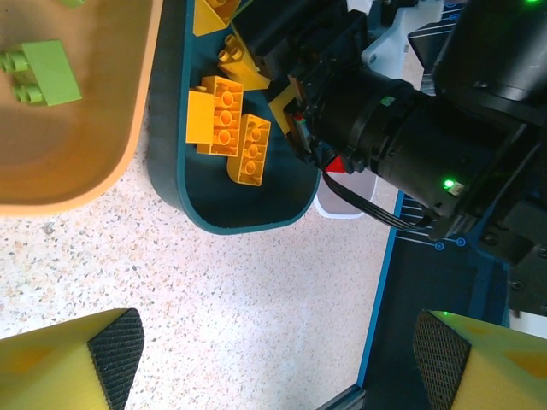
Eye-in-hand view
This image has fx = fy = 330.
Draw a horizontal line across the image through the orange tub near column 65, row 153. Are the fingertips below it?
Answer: Yes.
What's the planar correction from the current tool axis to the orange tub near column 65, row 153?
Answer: Left by 13.4 cm, then up by 0.8 cm.
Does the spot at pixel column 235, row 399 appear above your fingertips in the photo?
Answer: No.
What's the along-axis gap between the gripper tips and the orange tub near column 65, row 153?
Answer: 12.9 cm.
